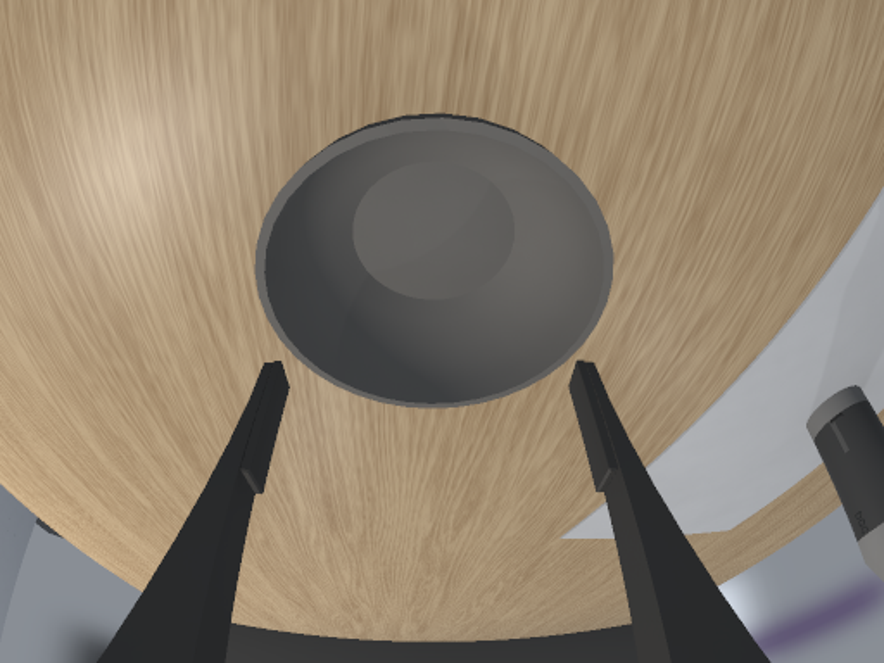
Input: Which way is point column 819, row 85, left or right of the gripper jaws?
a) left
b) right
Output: b
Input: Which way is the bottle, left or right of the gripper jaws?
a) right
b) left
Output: a
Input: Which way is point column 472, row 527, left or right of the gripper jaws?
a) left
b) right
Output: b
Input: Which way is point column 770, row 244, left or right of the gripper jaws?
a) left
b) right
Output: b
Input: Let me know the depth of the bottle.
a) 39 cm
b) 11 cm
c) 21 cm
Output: c
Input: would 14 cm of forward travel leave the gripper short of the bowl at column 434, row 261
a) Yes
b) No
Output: b
